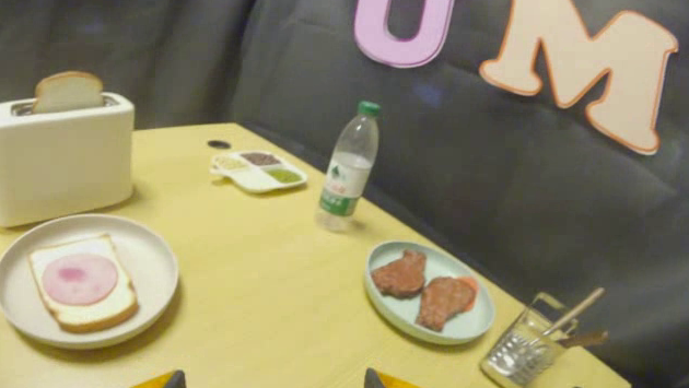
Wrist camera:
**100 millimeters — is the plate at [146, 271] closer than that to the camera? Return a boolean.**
False

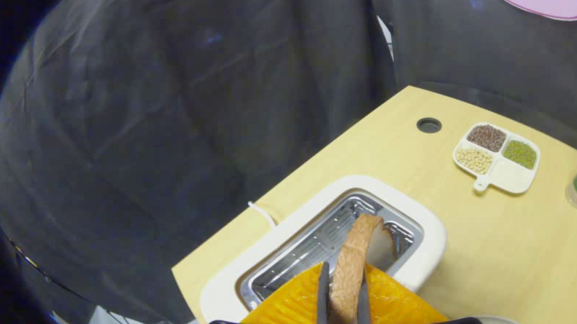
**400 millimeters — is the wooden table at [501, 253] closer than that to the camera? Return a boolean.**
True

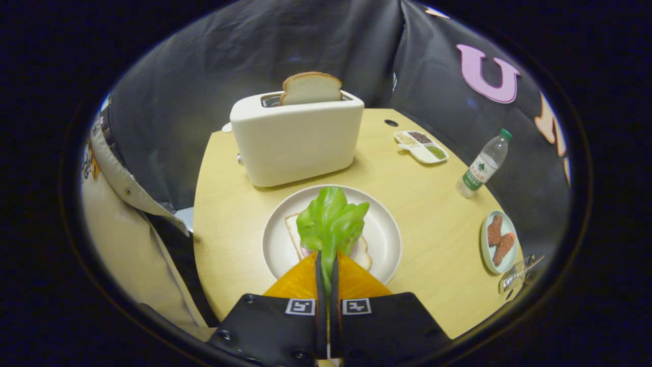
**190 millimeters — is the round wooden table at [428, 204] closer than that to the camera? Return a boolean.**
False

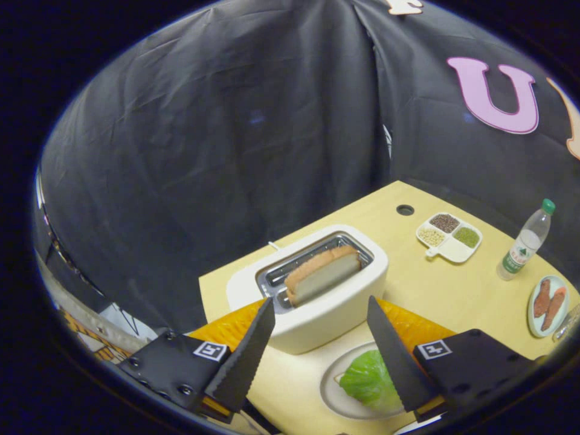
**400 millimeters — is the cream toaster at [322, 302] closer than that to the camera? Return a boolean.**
True

